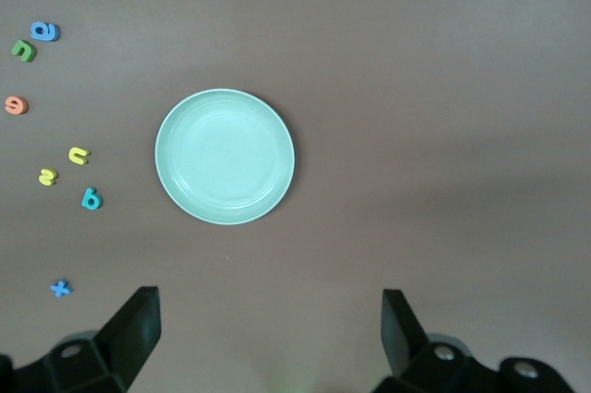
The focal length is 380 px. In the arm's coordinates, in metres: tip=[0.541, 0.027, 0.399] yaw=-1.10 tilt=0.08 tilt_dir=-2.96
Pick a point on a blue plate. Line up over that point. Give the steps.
Blue plate: at (224, 144)
Spot straight below the gripper: (295, 151)
Offset right in the image ≈ -0.104 m
Offset up in the image ≈ 0.007 m
Image right, in the arm's axes = (cos(yaw), sin(yaw)) = (cos(-1.10), sin(-1.10)) = (0.454, -0.891)
Image up, in the arm's axes = (-sin(yaw), cos(yaw)) = (0.891, 0.454)
Move = offset right × image right + offset up × image up = -0.104 × (0.454, -0.891) + 0.007 × (0.891, 0.454) = (-0.041, 0.096) m
Goal = tip + move = (0.541, 0.027) + (-0.041, 0.096) = (0.500, 0.123) m
Distance to move = √((-0.041)² + 0.096²) = 0.104 m
Already lined up (within 0.02 m)? 0.104 ≥ 0.02, so no
